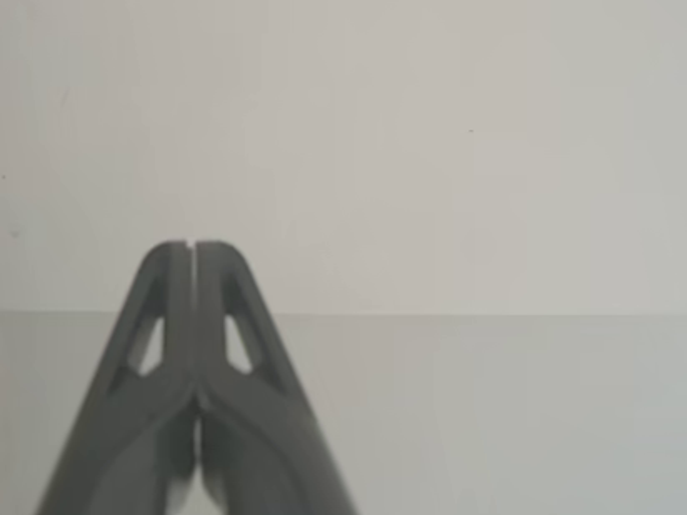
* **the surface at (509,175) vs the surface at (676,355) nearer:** the surface at (509,175)
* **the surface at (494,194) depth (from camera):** 0.738 metres
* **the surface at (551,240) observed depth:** 0.767 metres
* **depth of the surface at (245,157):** 0.700 metres
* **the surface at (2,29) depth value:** 0.597 metres
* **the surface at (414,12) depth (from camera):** 0.635 metres
